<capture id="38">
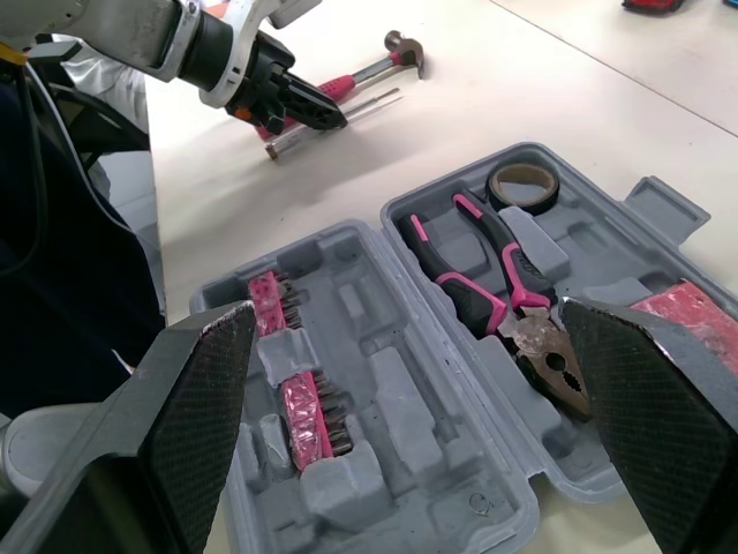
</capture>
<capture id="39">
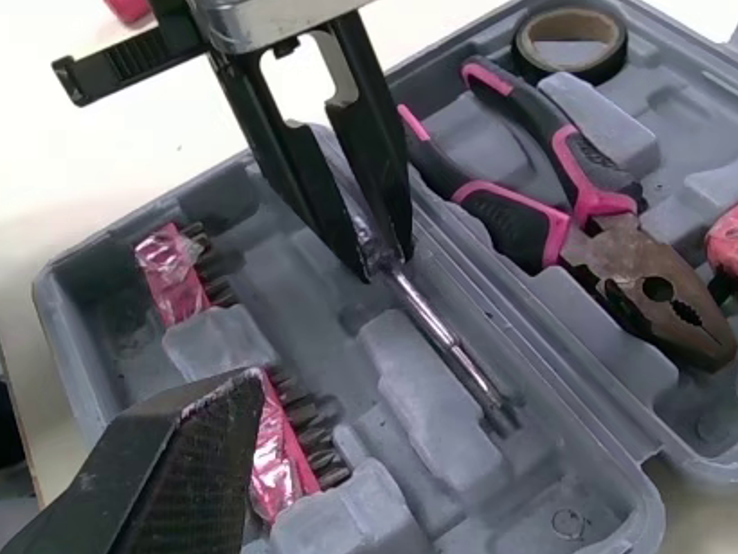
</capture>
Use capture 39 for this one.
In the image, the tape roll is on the right.
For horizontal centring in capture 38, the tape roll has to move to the left.
